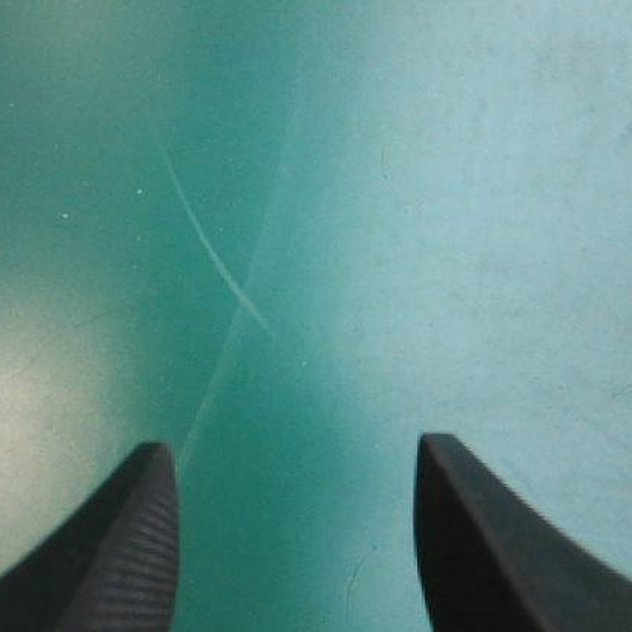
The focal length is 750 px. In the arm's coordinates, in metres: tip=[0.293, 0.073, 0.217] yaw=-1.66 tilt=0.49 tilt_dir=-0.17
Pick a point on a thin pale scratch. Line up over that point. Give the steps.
Thin pale scratch: pixel (245, 303)
Going straight down, the gripper lands at: (279, 436)
Offset right in the picture ≈ -0.010 m
Offset up in the picture ≈ 0.048 m
Picture right, in the arm's axes = (cos(yaw), sin(yaw)) = (cos(-1.66), sin(-1.66)) = (-0.089, -0.996)
Picture up, in the arm's axes = (-sin(yaw), cos(yaw)) = (0.996, -0.089)
Move = offset right * picture right + offset up * picture up = -0.010 * (-0.089, -0.996) + 0.048 * (0.996, -0.089) = (0.049, 0.006) m
Goal = tip + move = (0.293, 0.073) + (0.049, 0.006) = (0.342, 0.079) m
Distance to move = sqrt(0.049^2 + 0.006^2) = 0.049 m
Lined up before moving (within 0.02 m)? 0.049 >= 0.02, so no
